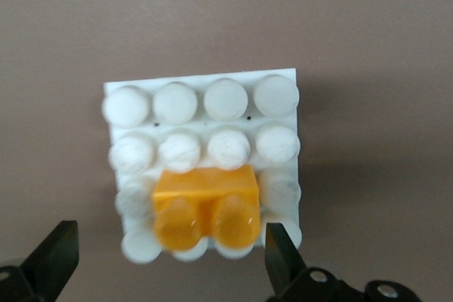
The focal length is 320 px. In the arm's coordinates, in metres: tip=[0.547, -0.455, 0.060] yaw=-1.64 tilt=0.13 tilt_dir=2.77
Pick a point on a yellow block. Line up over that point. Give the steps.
Yellow block: pixel (207, 208)
Spot straight below the gripper: (174, 220)
Gap right in the picture ≈ 0.018 m
Gap up in the picture ≈ -0.001 m
Picture right, in the arm's axes = (cos(yaw), sin(yaw)) = (cos(-1.64), sin(-1.64)) = (-0.069, -0.998)
Picture up, in the arm's axes = (-sin(yaw), cos(yaw)) = (0.998, -0.069)
Move = gap right × picture right + gap up × picture up = 0.018 × (-0.069, -0.998) + (-0.001) × (0.998, -0.069) = (-0.002, -0.018) m
New position = tip + move = (0.547, -0.455) + (-0.002, -0.018) = (0.545, -0.473) m
Distance to move = √((-0.002)² + (-0.018)²) = 0.018 m
Lined up before the move (within 0.02 m)? 0.018 < 0.02, so yes
